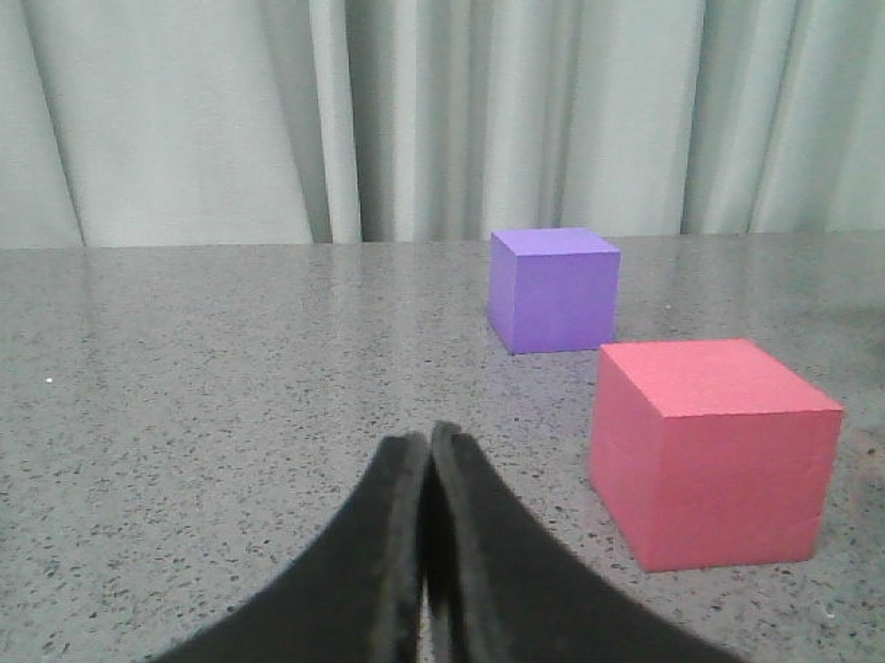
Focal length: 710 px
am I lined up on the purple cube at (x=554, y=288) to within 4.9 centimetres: no
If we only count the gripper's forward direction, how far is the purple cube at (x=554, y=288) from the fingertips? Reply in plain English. The fingertips would draw level with the purple cube at (x=554, y=288) after a forward move of 28.8 centimetres.
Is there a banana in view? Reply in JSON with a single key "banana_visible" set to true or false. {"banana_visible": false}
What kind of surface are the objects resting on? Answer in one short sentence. They are resting on a flat grey speckled surface.
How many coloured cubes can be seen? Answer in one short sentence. There are two coloured cubes.
